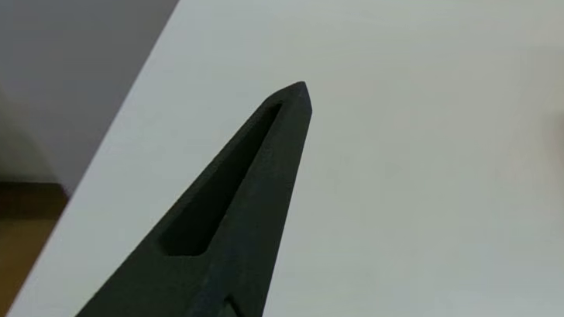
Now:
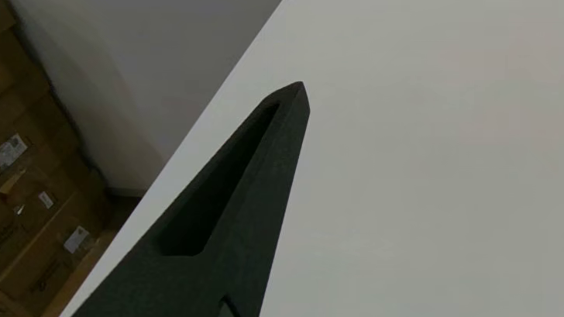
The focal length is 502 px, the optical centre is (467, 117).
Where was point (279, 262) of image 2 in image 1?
hidden
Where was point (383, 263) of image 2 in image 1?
[287, 266]
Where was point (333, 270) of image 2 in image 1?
hidden
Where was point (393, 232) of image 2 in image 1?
[294, 239]
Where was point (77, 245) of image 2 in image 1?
out of view
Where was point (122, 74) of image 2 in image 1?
out of view
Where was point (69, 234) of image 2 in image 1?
out of view
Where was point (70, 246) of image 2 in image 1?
out of view
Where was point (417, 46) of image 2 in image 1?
[310, 61]
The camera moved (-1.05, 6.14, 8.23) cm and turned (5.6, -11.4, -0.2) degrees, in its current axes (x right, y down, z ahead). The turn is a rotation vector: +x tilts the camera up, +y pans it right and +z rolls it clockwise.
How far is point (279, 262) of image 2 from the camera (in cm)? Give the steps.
In image 1: hidden, so can't triangulate
Depth ≈ 29.2 cm
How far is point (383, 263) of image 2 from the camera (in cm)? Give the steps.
In image 1: (287, 266)
Lens distortion: small
With the camera's turn undone = (287, 266) rotated by (-5.6, 11.4, 0.2) degrees = (389, 312)
Shift in y = 312 − 263 = 49 px
Pixels from centre = 312 − 117 = 195 px
Depth = (focal length × move down − pixels from centre × move ahead) / shift = (502 × 6.14 − 195 × 8.23) / 49 = (3082.28 − 1604.85) / 49 = 1477.43 / 49 = 30.2 cm
